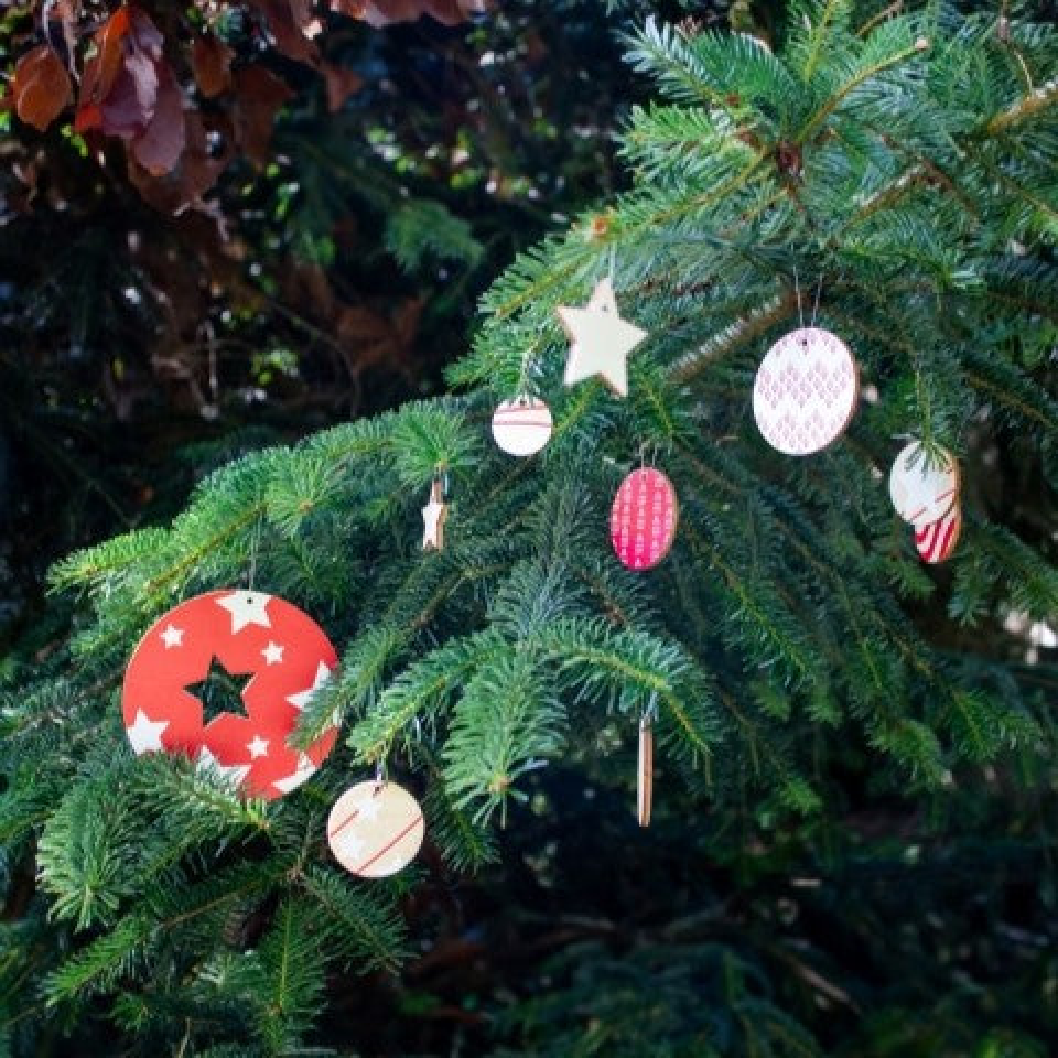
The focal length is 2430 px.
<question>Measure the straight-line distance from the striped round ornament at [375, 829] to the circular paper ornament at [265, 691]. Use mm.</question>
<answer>90 millimeters</answer>
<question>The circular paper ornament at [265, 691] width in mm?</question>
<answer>106 millimeters</answer>
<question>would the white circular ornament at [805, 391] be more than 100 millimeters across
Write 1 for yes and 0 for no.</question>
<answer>0</answer>
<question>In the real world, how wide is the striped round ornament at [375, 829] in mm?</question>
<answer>46 millimeters</answer>
